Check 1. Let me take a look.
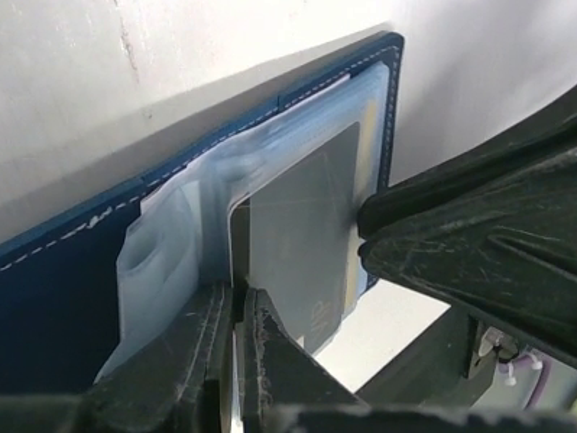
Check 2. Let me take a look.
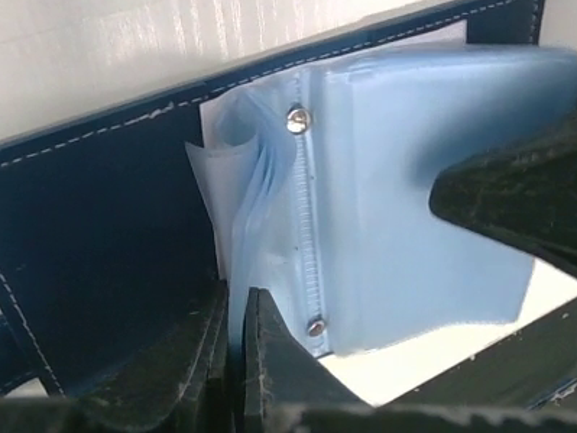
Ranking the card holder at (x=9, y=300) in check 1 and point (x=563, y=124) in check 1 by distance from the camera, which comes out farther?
Probably point (x=563, y=124) in check 1.
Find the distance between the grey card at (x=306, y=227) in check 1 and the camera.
Its depth is about 17.0 cm.
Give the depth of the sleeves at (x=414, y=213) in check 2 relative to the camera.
Looks like 15.6 cm.
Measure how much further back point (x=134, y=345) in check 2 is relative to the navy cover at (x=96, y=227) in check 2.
Depth difference is 2.0 cm.
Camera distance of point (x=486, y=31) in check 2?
I'd say 15.7 cm.
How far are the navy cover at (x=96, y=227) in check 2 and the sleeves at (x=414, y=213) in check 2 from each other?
roughly 8.3 cm
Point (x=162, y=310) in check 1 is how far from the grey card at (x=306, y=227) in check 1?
Around 5.4 cm, point to point.
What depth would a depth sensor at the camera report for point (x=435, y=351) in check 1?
31.8 cm, roughly.
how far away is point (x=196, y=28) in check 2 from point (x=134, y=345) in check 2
8.2 cm or so.
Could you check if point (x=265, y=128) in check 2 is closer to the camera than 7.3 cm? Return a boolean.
False
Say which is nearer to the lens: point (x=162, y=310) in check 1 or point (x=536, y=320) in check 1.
Point (x=162, y=310) in check 1 is nearer.
